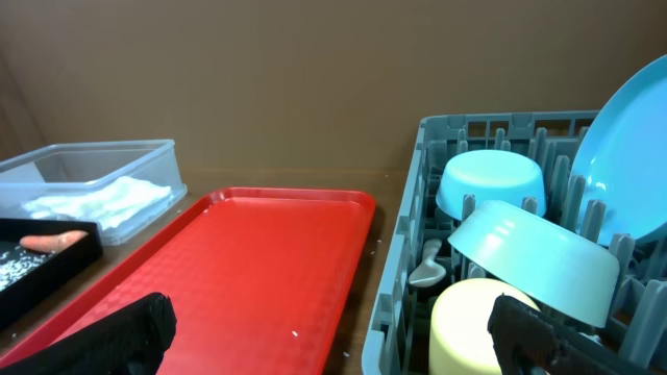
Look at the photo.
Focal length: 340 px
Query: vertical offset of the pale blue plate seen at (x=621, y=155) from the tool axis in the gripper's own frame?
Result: 4.8 centimeters down.
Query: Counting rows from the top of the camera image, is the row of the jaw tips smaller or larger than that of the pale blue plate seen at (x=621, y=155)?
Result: Larger.
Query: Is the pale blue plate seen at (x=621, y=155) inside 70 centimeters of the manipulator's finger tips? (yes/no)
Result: Yes.
